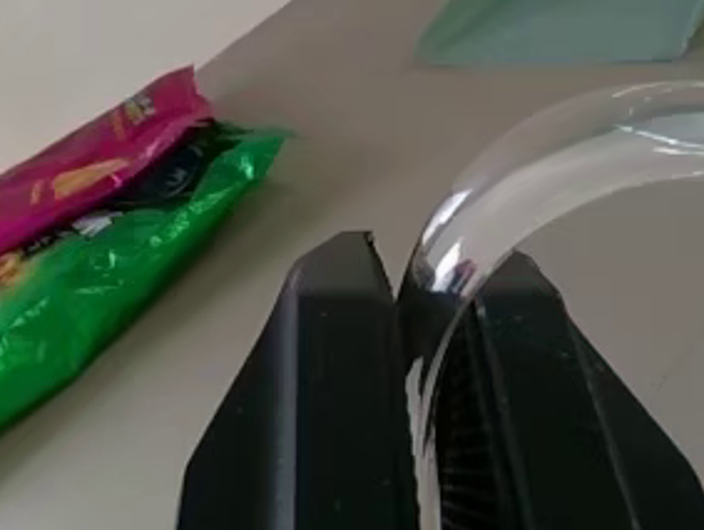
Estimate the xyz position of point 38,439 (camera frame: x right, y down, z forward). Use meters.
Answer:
(-0.111, 0.061, 0.345)

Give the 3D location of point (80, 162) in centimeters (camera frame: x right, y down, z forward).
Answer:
(-12.9, -4.9, 45.7)

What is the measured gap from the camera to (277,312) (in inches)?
3.01

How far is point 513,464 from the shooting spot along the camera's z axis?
66mm

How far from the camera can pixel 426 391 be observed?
0.268 ft

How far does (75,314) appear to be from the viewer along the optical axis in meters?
0.373

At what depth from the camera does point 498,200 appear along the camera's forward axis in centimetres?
8.5

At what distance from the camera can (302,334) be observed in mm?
73

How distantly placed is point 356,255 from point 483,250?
0.011m

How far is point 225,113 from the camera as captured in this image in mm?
520

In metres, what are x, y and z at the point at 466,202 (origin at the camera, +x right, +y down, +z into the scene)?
(0.010, -0.006, 0.086)

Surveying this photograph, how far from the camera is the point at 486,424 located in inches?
2.75

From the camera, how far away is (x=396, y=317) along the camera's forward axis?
0.247 ft
